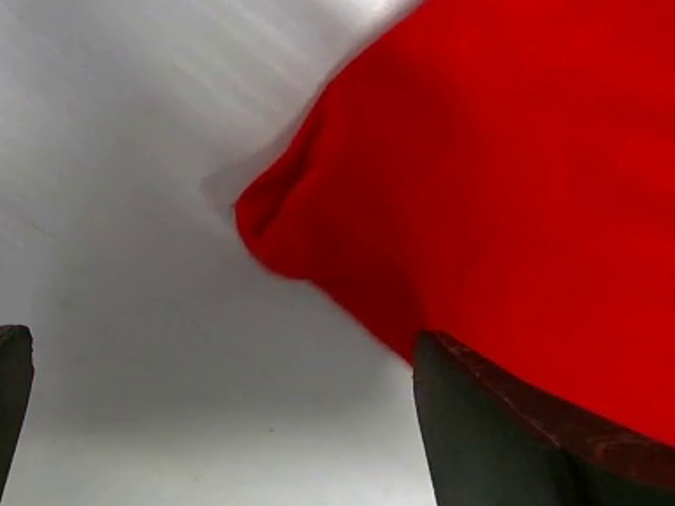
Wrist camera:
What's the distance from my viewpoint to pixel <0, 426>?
It's about 12.5 centimetres away.
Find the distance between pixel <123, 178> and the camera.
13.7 centimetres, roughly.
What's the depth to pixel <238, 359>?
The camera is 16.2 centimetres from pixel <238, 359>.
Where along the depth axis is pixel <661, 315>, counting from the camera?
It's about 16.6 centimetres away.
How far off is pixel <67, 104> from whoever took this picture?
12.8 centimetres or so.
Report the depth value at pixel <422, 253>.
Somewhere near 15.2 centimetres.
